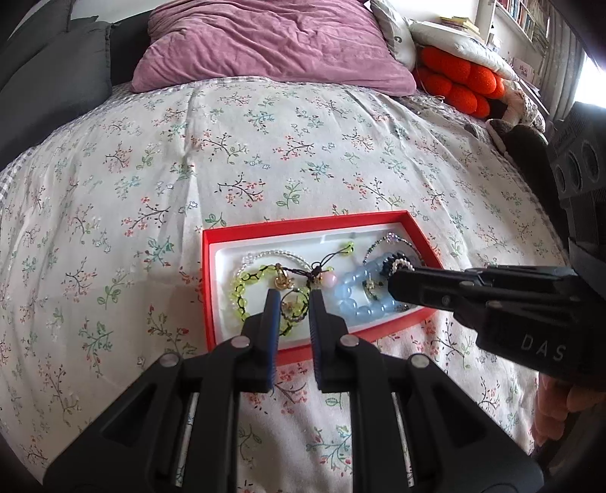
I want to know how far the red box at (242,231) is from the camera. 165 mm
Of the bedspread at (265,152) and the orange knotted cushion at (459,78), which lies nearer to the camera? the bedspread
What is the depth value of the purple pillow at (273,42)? 422 mm
